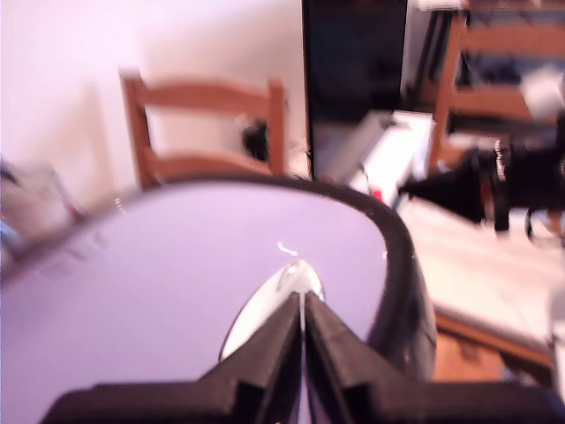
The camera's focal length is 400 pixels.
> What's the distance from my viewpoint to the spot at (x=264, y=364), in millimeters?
Close to 86mm.
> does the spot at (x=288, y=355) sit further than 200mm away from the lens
No.
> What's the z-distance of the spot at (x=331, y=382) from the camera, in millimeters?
84mm, roughly.
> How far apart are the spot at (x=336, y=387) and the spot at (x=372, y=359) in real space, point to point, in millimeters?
12mm
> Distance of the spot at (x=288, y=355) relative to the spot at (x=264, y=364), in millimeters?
I get 12mm.
